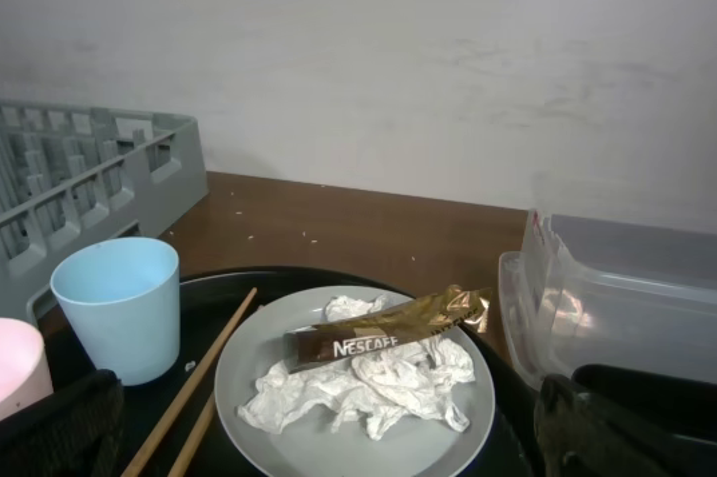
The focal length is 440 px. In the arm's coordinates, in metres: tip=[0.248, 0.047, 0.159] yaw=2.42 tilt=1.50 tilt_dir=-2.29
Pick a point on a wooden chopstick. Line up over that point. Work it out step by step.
Wooden chopstick: pixel (141, 457)
Going straight down, the gripper lands: below the picture
Offset right in the picture ≈ -0.103 m
Offset up in the picture ≈ 0.089 m
Picture right, in the arm's axes = (cos(yaw), sin(yaw)) = (cos(2.42), sin(2.42)) = (-0.751, 0.661)
Picture up, in the arm's axes = (-sin(yaw), cos(yaw)) = (-0.661, -0.751)
Move = offset right * picture right + offset up * picture up = -0.103 * (-0.751, 0.661) + 0.089 * (-0.661, -0.751) = (0.019, -0.135) m
Goal = tip + move = (0.248, 0.047) + (0.019, -0.135) = (0.267, -0.088) m
Distance to move = sqrt(0.019^2 + (-0.135)^2) = 0.136 m
Already lined up (within 0.02 m)? 0.136 >= 0.02, so no
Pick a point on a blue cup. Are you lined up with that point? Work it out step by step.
Blue cup: pixel (114, 282)
Going straight down, the gripper lands: below the picture
Offset right in the picture ≈ -0.155 m
Offset up in the picture ≈ 0.194 m
Picture right, in the arm's axes = (cos(yaw), sin(yaw)) = (cos(2.42), sin(2.42)) = (-0.751, 0.661)
Picture up, in the arm's axes = (-sin(yaw), cos(yaw)) = (-0.661, -0.751)
Move = offset right * picture right + offset up * picture up = -0.155 * (-0.751, 0.661) + 0.194 * (-0.661, -0.751) = (-0.012, -0.248) m
Goal = tip + move = (0.248, 0.047) + (-0.012, -0.248) = (0.236, -0.201) m
Distance to move = sqrt((-0.012)^2 + (-0.248)^2) = 0.248 m
Lined up (within 0.02 m)? 0.248 >= 0.02, so no
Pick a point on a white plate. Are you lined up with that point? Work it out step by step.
White plate: pixel (420, 449)
Going straight down, the gripper lands: below the picture
Offset right in the picture ≈ 0.062 m
Offset up in the picture ≈ 0.104 m
Picture right, in the arm's axes = (cos(yaw), sin(yaw)) = (cos(2.42), sin(2.42)) = (-0.751, 0.661)
Picture up, in the arm's axes = (-sin(yaw), cos(yaw)) = (-0.661, -0.751)
Move = offset right * picture right + offset up * picture up = 0.062 * (-0.751, 0.661) + 0.104 * (-0.661, -0.751) = (-0.115, -0.037) m
Goal = tip + move = (0.248, 0.047) + (-0.115, -0.037) = (0.133, 0.010) m
Distance to move = sqrt((-0.115)^2 + (-0.037)^2) = 0.121 m
Lined up (within 0.02 m)? 0.121 >= 0.02, so no
